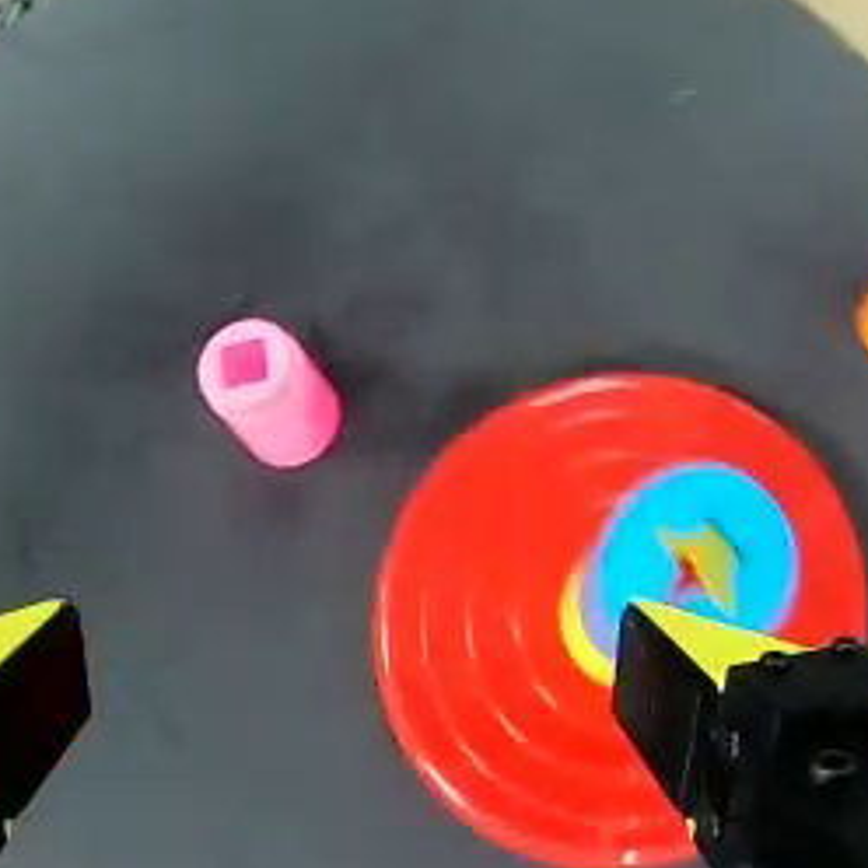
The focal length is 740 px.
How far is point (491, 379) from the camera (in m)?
0.281
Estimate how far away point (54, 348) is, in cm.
33.6
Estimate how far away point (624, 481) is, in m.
0.229
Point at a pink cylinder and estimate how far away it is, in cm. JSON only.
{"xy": [264, 386], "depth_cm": 24.4}
